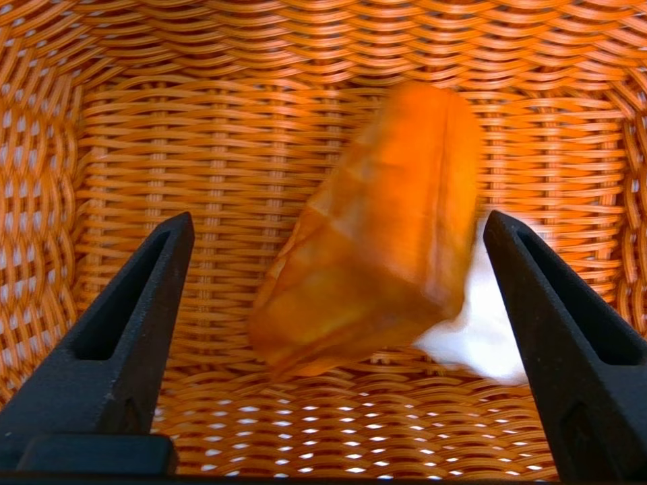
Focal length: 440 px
(1) For this image, determine the depth of pixel (238, 430). Report lengths in mm. Number only.
Solution: 155
(2) Not the pixel distance, the real one: how far is pixel (80, 79) from pixel (145, 183), in mm? Number only.
Solution: 47
(3) What's the camera's distance to pixel (444, 240), in mm? Number only.
Solution: 147
(4) Has pixel (59, 151) got more than 82 mm of space between it and the camera? (Y/N)
Solution: Y
(5) How much distance separates the camera from pixel (80, 79), in mm? Number only.
Solution: 167
(6) In this photo, does pixel (508, 376) lie less than 300 mm from the point the shot was taken from? (Y/N)
Solution: Y
